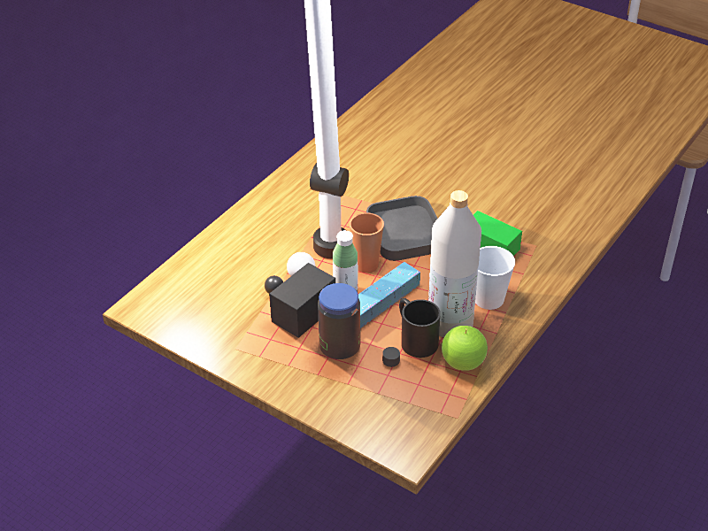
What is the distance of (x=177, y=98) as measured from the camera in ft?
13.872

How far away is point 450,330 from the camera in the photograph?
84.04 inches

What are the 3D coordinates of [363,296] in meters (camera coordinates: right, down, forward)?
(0.018, 0.059, 2.184)

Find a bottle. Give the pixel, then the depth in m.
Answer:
[345, 260], 2.154 m

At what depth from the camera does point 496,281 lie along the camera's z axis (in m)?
2.142

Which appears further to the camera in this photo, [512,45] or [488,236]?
[512,45]

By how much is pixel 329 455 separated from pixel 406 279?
92.4 cm

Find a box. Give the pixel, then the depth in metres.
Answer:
(299,299), 2.120 metres

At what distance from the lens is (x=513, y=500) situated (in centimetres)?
288.3

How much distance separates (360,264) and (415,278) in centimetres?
11.8

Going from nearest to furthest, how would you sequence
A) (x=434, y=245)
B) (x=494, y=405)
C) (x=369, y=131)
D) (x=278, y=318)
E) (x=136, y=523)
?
(x=434, y=245) < (x=278, y=318) < (x=369, y=131) < (x=136, y=523) < (x=494, y=405)

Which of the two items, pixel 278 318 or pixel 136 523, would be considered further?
pixel 136 523

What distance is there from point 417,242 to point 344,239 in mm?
261

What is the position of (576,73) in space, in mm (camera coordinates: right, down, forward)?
(553, -476, 2819)

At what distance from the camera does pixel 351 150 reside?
259.2 centimetres

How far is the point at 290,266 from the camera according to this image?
2.239 metres

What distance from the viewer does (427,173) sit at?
8.291 ft

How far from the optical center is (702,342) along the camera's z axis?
3.285m

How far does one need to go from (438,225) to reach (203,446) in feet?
4.188
